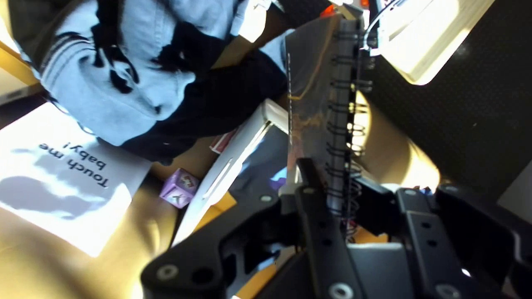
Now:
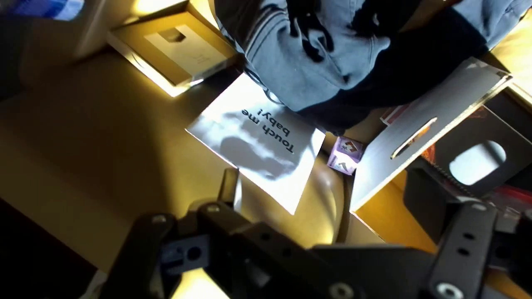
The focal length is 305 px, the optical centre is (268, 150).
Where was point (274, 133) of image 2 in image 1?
[84, 167]
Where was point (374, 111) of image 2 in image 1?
[200, 140]
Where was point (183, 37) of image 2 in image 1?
out of view
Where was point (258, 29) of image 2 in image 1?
[54, 56]
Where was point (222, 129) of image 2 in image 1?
[5, 168]
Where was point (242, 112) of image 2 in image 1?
[40, 146]
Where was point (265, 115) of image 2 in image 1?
[74, 148]
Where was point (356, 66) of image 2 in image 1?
[166, 98]
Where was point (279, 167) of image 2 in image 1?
[83, 206]
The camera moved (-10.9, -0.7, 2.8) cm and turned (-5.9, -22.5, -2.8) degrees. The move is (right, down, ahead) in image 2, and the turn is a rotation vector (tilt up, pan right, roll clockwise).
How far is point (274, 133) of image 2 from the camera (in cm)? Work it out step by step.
In image 1: (84, 167)
Lens distortion: small
Corrected for the turn = (84, 167) rotated by (5.9, 22.5, 2.8) degrees = (222, 130)
Shift in x = 222 - 274 = -52 px
Pixels from centre = 222 - 268 = -46 px
Depth = (focal length · move right - pixels from centre · move ahead) / shift = (305 · (-10.9) - (-46) · 2.8) / (-52) = (-3324.5 - (-128.8)) / (-52) = -3195.7 / (-52) = 61.5 cm
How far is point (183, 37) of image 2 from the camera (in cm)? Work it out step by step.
In image 1: out of view, so can't triangulate
Depth ≈ 66.4 cm
